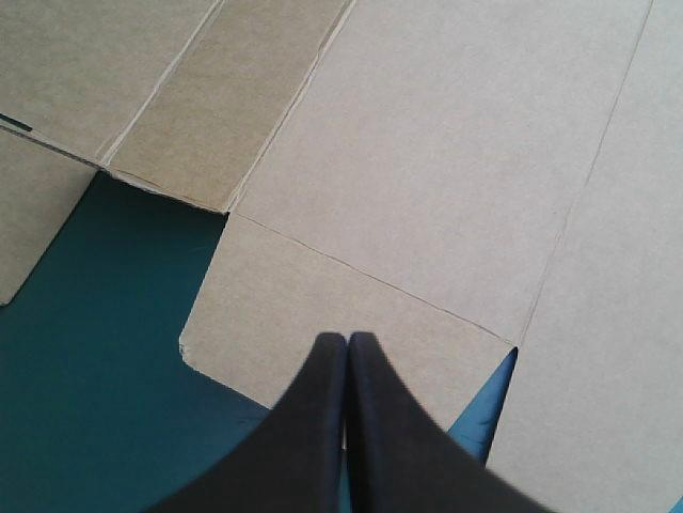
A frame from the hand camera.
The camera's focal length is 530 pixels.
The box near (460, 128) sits 0.243 m from the gripper's fingertips.
